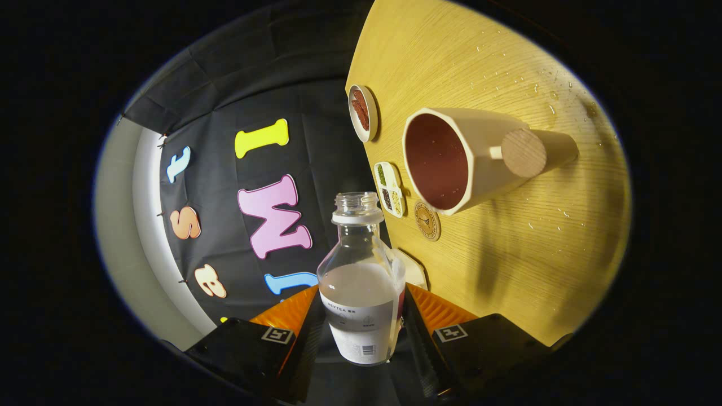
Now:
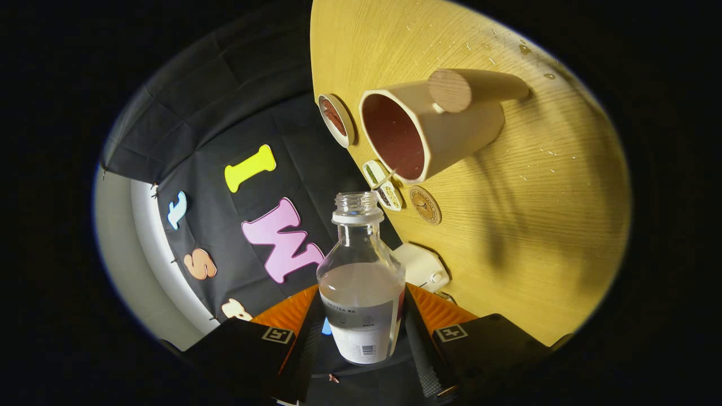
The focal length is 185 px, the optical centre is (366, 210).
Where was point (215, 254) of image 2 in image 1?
[203, 216]
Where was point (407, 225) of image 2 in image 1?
[402, 232]
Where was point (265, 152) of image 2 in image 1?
[281, 126]
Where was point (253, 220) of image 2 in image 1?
[251, 190]
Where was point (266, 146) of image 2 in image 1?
[283, 121]
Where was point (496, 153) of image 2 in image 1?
[516, 197]
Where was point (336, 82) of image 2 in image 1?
[375, 76]
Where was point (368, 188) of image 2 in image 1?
[372, 187]
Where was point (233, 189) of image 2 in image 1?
[240, 155]
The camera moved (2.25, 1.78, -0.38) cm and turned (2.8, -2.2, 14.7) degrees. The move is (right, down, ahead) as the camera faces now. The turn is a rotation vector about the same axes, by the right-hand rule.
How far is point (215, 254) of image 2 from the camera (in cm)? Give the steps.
Match in image 1: (203, 216)
Lens distortion: too large to triangulate
Estimated depth ≈ 70.3 cm
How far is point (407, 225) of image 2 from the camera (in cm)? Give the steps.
Match in image 1: (402, 232)
Lens distortion: small
Corrected for the turn = (402, 232) rotated by (-2.8, 2.2, -14.7) degrees = (415, 230)
Shift in x = 415 − 407 = 8 px, too small to triangulate
Estimated depth ≈ 53.1 cm
